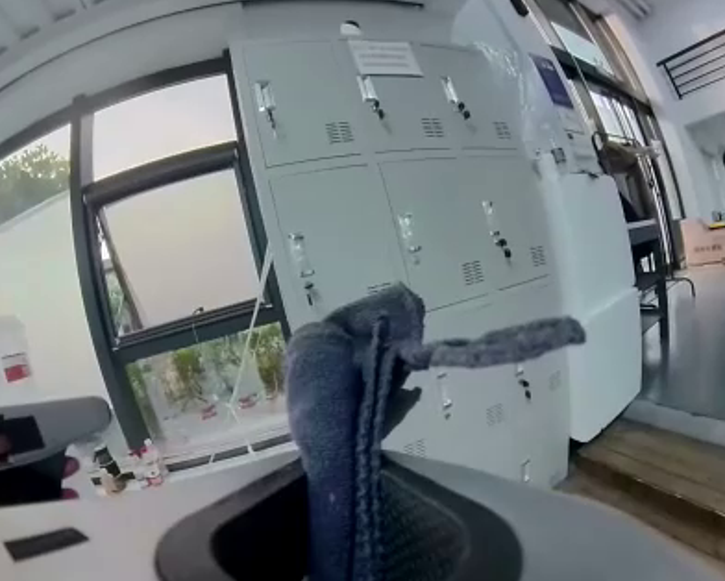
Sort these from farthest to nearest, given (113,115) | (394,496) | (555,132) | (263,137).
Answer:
(113,115)
(555,132)
(263,137)
(394,496)

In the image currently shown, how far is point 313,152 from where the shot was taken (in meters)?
0.67

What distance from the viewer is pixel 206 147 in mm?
1237

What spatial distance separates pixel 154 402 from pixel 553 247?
1.99 m

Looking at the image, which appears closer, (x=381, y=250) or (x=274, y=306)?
(x=381, y=250)

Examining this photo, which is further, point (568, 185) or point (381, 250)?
point (568, 185)

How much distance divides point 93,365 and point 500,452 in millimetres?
1853

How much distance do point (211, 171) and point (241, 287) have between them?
2.107 feet

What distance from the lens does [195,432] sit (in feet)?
4.12

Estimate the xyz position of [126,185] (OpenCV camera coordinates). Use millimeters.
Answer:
(-1193, -560, 1118)

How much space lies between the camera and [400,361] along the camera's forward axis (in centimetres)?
9.8

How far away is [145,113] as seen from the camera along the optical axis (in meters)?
1.21

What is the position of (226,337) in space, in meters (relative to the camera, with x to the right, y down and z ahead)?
(-0.681, 0.232, 1.290)

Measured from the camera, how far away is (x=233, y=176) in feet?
4.44

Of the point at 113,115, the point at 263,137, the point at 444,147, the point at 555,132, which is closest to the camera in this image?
the point at 263,137

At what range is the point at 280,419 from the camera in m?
1.35

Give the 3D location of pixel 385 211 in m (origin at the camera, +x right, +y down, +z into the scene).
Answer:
(0.061, -0.205, 0.719)

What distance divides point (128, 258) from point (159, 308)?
0.33m

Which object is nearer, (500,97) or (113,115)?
(500,97)

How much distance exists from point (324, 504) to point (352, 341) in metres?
0.06

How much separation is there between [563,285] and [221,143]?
167.2 cm

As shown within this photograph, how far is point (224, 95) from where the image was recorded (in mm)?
1328

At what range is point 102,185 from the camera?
107.5 cm
